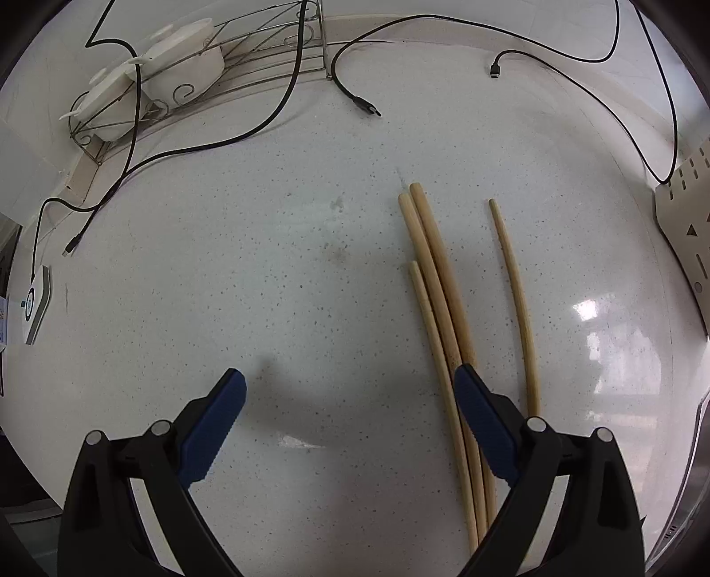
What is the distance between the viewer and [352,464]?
0.119 m

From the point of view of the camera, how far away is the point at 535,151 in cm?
15.8

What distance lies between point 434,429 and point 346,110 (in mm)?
223

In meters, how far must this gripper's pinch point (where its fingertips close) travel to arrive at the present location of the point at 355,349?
0.010

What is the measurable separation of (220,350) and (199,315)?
0.026 metres

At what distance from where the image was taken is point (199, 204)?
6.45 inches

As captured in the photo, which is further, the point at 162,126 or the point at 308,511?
the point at 162,126

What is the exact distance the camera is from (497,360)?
126 mm

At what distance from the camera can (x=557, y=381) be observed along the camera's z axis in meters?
0.119

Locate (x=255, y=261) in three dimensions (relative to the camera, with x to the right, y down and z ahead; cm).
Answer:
(-5.5, -2.1, 14.9)

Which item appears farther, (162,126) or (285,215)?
(162,126)

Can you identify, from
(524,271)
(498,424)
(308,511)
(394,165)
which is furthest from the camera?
(394,165)

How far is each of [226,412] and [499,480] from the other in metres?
0.143

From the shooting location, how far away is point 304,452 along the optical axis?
0.122 meters

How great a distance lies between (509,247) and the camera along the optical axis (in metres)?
0.137

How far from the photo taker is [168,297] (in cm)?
14.9

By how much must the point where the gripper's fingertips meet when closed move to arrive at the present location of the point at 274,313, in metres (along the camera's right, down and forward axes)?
(-0.040, -0.027, 0.010)

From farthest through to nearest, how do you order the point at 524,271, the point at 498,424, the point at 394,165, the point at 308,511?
the point at 394,165, the point at 524,271, the point at 308,511, the point at 498,424

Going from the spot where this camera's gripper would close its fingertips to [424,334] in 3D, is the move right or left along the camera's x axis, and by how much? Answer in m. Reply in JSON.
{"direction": "right", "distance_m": 0.037}

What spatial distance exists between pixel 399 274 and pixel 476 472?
115 mm

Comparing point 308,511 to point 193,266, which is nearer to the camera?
point 308,511

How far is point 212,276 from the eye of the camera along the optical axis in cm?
14.9

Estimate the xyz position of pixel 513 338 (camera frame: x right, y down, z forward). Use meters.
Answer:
(0.088, 0.022, 0.128)

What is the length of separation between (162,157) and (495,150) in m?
0.284

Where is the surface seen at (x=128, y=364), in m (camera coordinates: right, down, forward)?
(-0.156, 0.047, 0.140)

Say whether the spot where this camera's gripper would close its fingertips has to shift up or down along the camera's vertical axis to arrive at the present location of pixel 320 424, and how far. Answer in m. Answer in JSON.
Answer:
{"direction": "down", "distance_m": 0.029}

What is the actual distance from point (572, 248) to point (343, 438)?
18.5 cm
